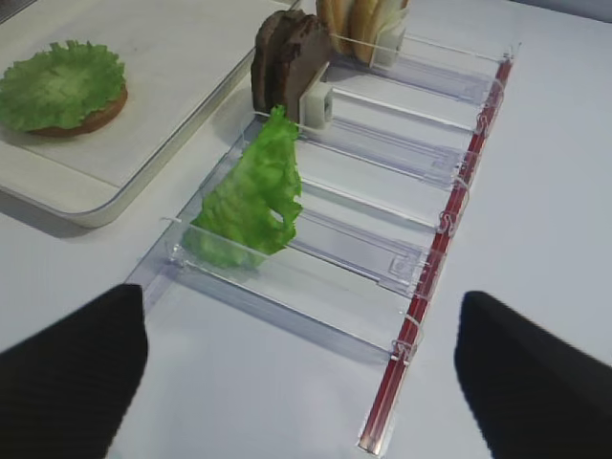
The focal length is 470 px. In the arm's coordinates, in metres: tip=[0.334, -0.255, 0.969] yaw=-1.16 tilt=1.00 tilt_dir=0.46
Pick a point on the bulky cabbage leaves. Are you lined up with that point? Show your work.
Bulky cabbage leaves: pixel (252, 190)
Going straight down, the gripper lands at: (326, 440)
Gap right in the picture: about -0.041 m
Gap up in the picture: about 0.131 m
Picture right, in the arm's axes = (cos(yaw), sin(yaw)) = (cos(-1.16), sin(-1.16)) = (0.399, -0.917)
Picture up, in the arm's axes = (-sin(yaw), cos(yaw)) = (0.917, 0.399)
Move = gap right * picture right + gap up * picture up = -0.041 * (0.399, -0.917) + 0.131 * (0.917, 0.399) = (0.104, 0.090) m
New position = tip + move = (0.334, -0.255) + (0.104, 0.090) = (0.438, -0.165) m
Length of the move = sqrt(0.104^2 + 0.090^2) = 0.138 m
Lined up (within 0.02 m)? 0.138 >= 0.02, so no
